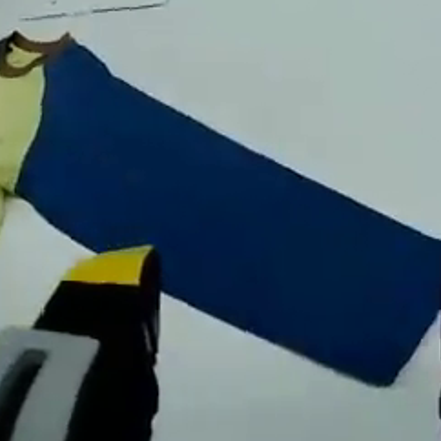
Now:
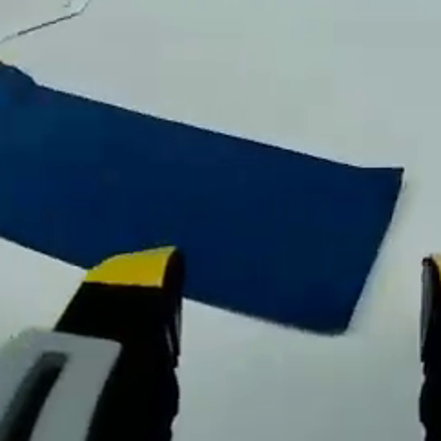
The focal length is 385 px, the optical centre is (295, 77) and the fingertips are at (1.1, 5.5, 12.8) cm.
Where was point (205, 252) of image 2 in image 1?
[248, 283]
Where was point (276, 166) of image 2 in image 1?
[331, 212]
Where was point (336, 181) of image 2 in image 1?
[390, 240]
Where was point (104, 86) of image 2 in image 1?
[176, 91]
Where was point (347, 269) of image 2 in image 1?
[393, 328]
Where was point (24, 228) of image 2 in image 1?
[76, 223]
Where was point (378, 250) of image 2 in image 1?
[430, 324]
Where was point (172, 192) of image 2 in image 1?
[225, 217]
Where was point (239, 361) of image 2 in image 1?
[265, 390]
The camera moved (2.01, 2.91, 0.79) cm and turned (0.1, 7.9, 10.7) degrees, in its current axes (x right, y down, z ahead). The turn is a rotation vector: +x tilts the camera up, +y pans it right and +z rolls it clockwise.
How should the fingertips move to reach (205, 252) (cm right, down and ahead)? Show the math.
Match in image 1: (248, 283)
Lens distortion: too large to triangulate
Depth by eye ≈ 17.8 cm
Right of the camera ≈ -4.6 cm
Down from the camera ≈ 8.9 cm
Offset = (right, down, depth) − fingertips = (-4.6, 8.9, 17.8) − (1.1, 5.5, 12.8) = (-5.7, 3.4, 5.0) cm
Between the fingers? no
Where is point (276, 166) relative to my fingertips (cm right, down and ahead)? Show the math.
Match in image 1: (331, 212)
Lens distortion: too large to triangulate
Depth by eye ≈ 21.3 cm
Right of the camera = (x − centre x) × depth / focal length = (276 − 295) × 21.3 / 385 = -1.1 cm
Down from the camera = (y − centre y) × depth / focal length = (166 − 77) × 21.3 / 385 = 4.9 cm
Offset = (right, down, depth) − fingertips = (-1.1, 4.9, 21.3) − (1.1, 5.5, 12.8) = (-2.2, -0.6, 8.5) cm
Between the fingers? no
